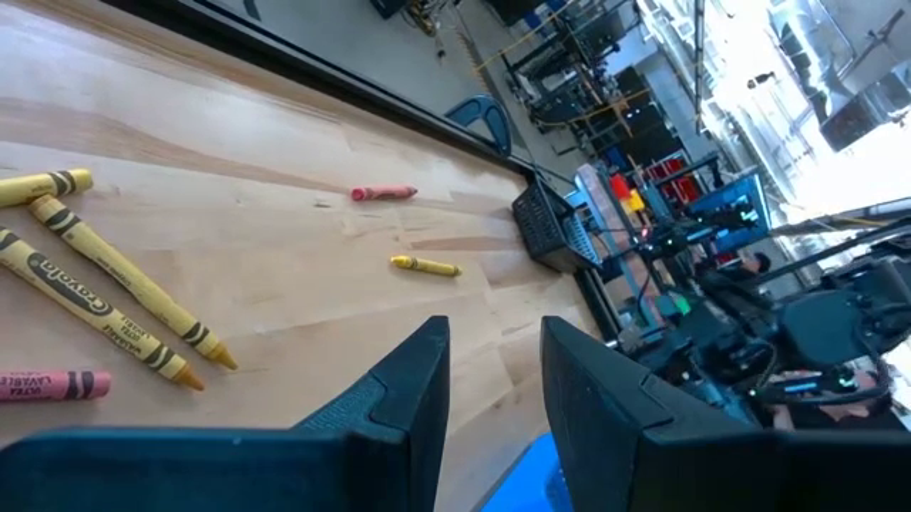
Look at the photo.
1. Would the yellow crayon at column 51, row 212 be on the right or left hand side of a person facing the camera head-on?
Right.
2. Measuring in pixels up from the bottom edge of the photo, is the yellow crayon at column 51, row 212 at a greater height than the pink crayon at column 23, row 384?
Yes.
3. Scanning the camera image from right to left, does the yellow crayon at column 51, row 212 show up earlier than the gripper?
No.
